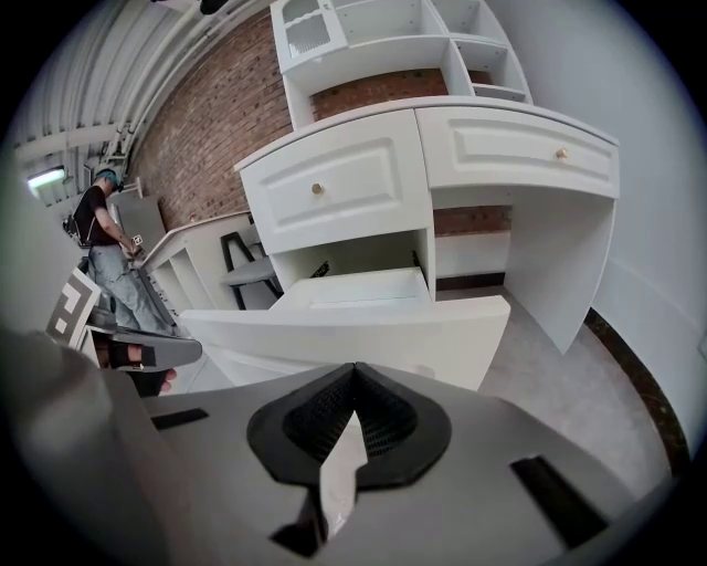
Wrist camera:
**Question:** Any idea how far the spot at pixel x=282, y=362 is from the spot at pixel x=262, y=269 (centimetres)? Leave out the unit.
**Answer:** 56.6

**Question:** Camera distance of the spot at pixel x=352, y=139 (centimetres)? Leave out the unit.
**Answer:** 24.3

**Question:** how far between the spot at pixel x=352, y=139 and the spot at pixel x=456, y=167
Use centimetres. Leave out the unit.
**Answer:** 18.8

